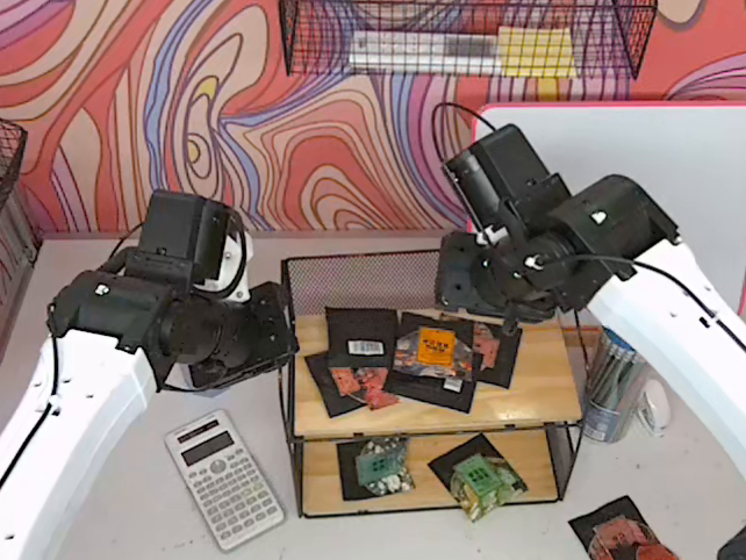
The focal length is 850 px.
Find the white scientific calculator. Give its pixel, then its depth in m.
(220, 474), 0.971 m
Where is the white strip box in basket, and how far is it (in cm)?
(373, 56), 83.6 cm
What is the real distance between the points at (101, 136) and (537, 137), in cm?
57.9
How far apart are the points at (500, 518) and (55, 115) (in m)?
0.758
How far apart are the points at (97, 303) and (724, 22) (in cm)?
82.9
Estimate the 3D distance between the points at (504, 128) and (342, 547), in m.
0.521
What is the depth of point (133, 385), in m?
0.535
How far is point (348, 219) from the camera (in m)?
1.244
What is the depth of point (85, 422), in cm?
49.8
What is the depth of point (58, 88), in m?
1.080
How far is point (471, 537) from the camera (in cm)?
93.5
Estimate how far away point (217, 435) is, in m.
1.009
